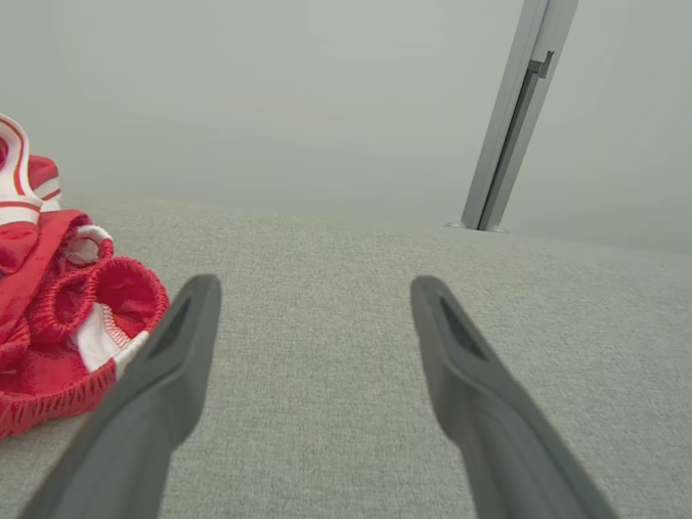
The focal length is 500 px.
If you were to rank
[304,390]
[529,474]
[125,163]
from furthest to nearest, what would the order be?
[125,163] > [304,390] > [529,474]

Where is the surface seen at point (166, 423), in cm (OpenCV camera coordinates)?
(-2.8, 2.5, 7.6)

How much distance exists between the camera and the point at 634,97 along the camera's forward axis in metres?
0.693

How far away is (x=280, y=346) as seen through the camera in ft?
0.932

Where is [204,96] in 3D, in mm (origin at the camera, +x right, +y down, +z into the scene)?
(-197, -224, 683)

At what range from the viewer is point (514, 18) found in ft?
2.106

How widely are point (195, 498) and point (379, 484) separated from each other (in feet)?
0.257

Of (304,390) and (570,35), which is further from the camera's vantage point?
(570,35)

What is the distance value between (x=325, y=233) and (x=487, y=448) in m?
0.363

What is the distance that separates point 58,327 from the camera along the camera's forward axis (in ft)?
0.777

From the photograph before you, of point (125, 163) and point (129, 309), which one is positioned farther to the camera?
point (125, 163)

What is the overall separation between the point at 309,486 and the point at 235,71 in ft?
1.929

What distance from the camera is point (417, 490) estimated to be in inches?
8.66

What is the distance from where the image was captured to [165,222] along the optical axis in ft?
1.335

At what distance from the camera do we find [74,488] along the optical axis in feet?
0.199

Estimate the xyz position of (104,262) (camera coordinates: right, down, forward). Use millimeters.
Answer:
(-128, 2, 261)

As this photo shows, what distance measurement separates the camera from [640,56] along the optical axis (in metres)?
0.666

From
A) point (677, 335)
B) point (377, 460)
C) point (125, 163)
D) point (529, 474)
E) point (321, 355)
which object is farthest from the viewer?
point (125, 163)

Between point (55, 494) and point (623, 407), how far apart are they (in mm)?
295

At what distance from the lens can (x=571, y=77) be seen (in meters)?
0.680

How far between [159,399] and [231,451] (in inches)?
6.46

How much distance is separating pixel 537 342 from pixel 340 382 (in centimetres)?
13.6

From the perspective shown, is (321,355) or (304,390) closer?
(304,390)
